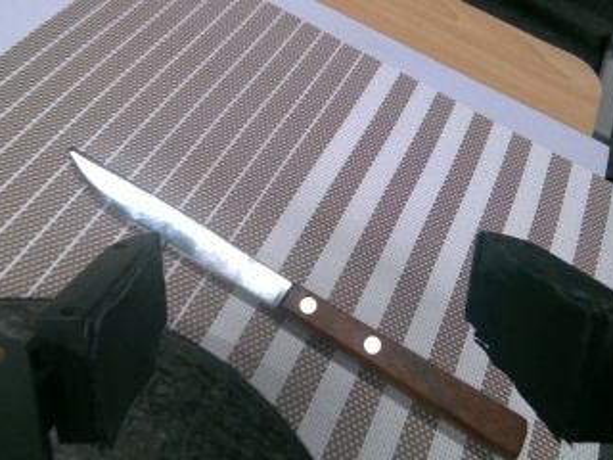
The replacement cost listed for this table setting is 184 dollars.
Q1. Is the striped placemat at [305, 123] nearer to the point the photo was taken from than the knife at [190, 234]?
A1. No

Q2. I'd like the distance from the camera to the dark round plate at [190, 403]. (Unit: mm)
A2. Approx. 125mm

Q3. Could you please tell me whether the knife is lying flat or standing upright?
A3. Lying flat

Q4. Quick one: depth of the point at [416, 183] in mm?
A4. Approx. 202mm

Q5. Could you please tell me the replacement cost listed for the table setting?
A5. 184 dollars

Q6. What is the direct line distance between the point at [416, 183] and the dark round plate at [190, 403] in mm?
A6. Approx. 139mm

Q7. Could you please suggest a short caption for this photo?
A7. Wooden-handled knife on a striped placemat

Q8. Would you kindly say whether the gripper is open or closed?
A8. Open

